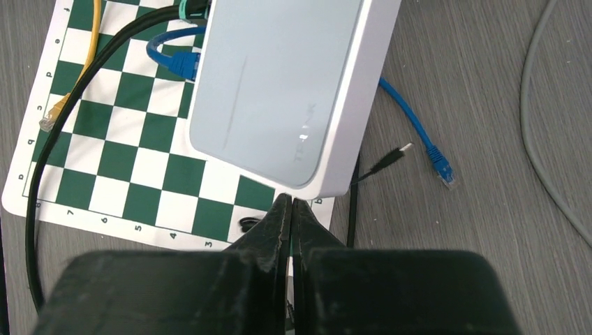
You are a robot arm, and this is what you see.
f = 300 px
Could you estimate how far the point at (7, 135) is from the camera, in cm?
32 centimeters
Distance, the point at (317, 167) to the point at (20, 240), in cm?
37 centimeters
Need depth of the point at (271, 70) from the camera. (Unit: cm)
10 centimeters
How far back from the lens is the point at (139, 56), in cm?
32 centimeters
